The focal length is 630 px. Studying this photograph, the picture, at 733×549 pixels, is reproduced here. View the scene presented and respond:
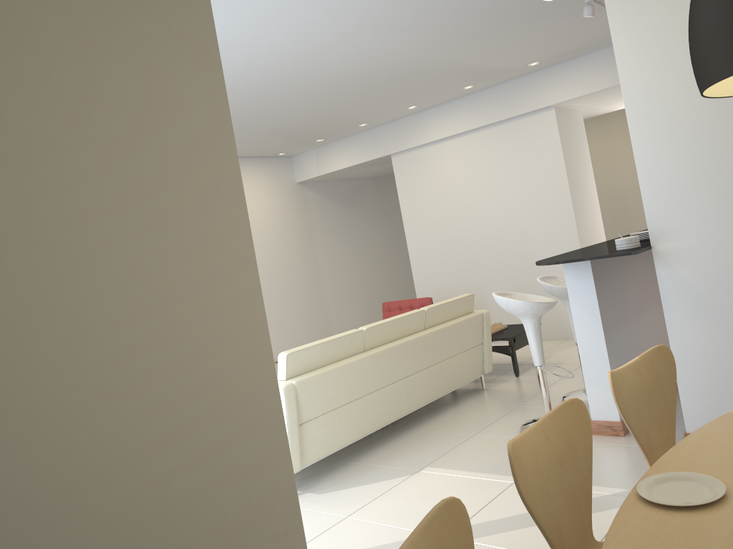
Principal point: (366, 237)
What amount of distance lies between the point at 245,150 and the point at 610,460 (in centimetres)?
667

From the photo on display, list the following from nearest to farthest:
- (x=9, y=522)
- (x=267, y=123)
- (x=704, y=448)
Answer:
(x=9, y=522) → (x=704, y=448) → (x=267, y=123)

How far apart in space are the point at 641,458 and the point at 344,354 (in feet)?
6.58

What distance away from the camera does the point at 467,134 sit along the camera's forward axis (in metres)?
8.19

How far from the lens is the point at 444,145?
8.43m

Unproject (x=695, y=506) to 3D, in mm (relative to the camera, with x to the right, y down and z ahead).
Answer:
(804, 659, 1549)

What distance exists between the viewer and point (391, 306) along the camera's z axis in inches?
304

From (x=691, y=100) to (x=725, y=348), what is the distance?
140cm

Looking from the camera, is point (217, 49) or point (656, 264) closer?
point (217, 49)

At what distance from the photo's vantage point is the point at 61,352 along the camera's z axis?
154 centimetres

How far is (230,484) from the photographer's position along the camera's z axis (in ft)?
6.03

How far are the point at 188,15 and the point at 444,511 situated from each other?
1.60 m

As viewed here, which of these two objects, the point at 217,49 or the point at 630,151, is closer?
the point at 217,49

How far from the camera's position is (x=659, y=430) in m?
2.41

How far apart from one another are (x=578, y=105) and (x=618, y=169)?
10.2 ft

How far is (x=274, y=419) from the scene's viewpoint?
6.53 ft

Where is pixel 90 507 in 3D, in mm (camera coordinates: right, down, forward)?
(-671, 660, 1541)

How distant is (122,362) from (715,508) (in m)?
1.52

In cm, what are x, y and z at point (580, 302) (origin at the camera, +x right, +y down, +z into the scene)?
(142, 44, 421)

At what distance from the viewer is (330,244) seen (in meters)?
10.6

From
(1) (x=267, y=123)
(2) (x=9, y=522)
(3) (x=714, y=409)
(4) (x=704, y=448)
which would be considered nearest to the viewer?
(2) (x=9, y=522)

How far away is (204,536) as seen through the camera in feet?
5.75

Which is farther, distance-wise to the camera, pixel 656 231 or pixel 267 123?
pixel 267 123
